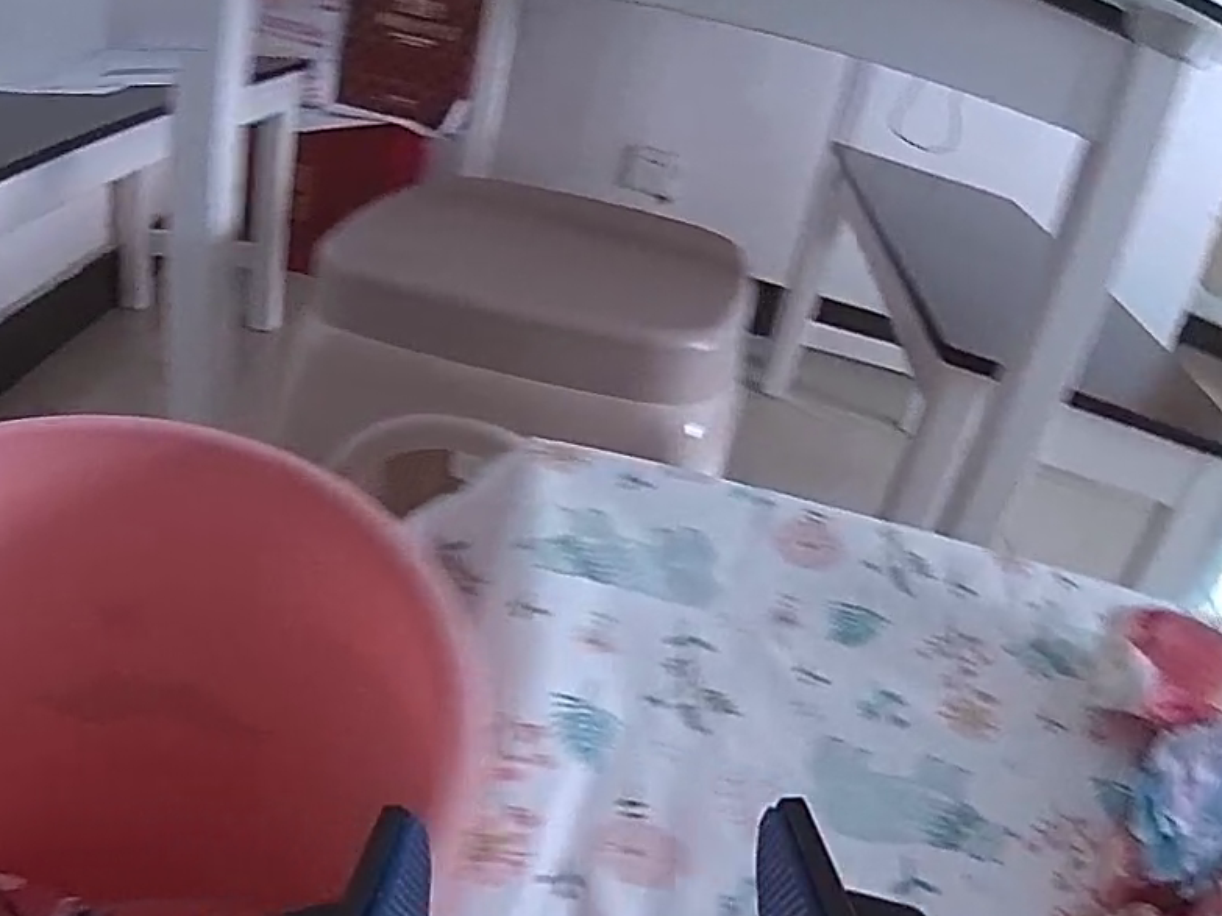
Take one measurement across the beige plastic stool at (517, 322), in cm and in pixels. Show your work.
Real size ≈ 27.5 cm
Opposite edges: (299, 315), (744, 331)
Apparent size = √((744 - 299)² + (331 - 315)²) = 445 px
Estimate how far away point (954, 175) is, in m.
1.52
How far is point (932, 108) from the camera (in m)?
1.44
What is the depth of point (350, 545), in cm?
25.7
